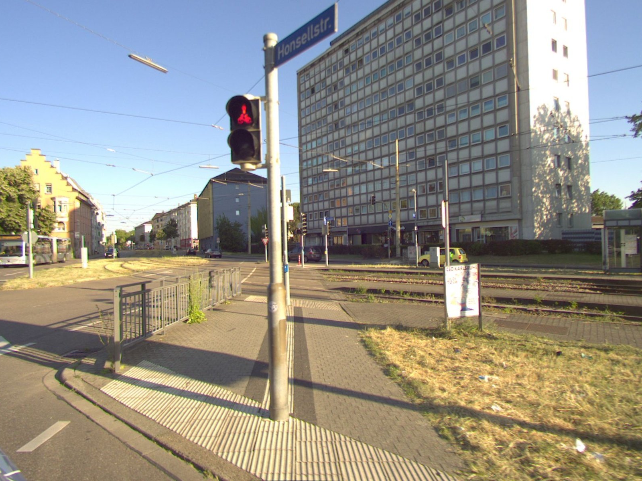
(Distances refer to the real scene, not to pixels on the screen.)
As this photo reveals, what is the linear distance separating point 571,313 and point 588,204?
145ft

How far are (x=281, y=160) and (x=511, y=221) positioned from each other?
4230 centimetres

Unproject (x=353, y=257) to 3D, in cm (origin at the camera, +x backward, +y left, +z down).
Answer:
(-4534, -360, 181)

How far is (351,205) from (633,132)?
107 feet

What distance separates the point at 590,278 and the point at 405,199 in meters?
34.5

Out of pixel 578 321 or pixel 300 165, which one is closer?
pixel 578 321

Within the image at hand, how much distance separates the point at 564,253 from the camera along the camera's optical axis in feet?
108

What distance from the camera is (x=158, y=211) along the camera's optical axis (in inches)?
1688

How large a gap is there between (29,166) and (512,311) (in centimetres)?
8806

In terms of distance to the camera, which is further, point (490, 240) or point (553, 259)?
point (490, 240)

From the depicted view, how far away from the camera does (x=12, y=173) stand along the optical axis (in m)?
63.9

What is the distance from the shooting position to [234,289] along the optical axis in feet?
39.9

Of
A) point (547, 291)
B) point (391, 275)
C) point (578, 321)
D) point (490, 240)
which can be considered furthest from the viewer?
point (490, 240)

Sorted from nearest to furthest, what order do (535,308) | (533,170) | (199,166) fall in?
(535,308) → (199,166) → (533,170)

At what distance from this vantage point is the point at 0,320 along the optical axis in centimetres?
819

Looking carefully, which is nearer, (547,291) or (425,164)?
(547,291)

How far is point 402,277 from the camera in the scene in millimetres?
20000

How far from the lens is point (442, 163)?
7052 mm

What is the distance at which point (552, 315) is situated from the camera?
8503 millimetres

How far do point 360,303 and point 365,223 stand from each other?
46400 mm

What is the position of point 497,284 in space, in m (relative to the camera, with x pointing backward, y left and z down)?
(-16.05, -6.84, 1.68)

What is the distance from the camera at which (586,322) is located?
7900 mm

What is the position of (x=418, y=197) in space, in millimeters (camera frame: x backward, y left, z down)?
(-49584, -11768, -5077)
